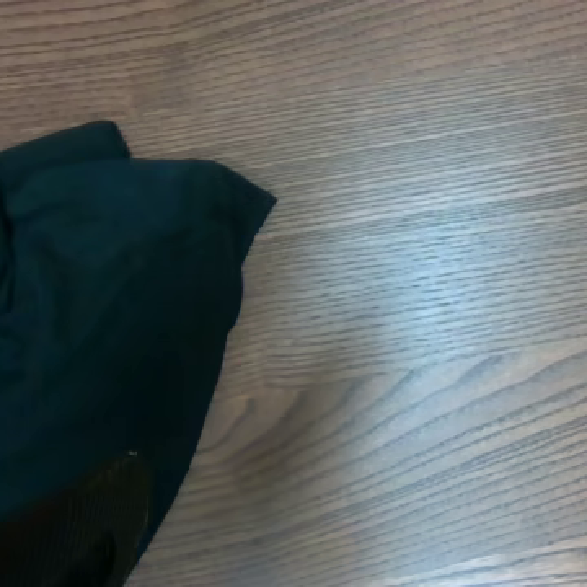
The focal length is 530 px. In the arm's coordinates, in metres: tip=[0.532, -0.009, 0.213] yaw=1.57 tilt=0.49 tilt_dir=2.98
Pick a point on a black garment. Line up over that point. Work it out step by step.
Black garment: at (48, 255)
Going straight down, the gripper lands at: (338, 363)
Gap right in the image ~ -0.159 m
Gap up in the image ~ 0.059 m
Image right, in the arm's axes = (cos(yaw), sin(yaw)) = (cos(1.57), sin(1.57)) = (0.001, 1.000)
Image up, in the arm's axes = (-sin(yaw), cos(yaw)) = (-1.000, 0.001)
Move = gap right * image right + gap up * image up = -0.159 * (0.001, 1.000) + 0.059 * (-1.000, 0.001) = (-0.059, -0.159) m
Target = tip + move = (0.532, -0.009) + (-0.059, -0.159) = (0.473, -0.168) m
Length of the move = sqrt((-0.059)**2 + (-0.159)**2) = 0.170 m
Lined up before the move (within 0.02 m)? 0.170 >= 0.02, so no
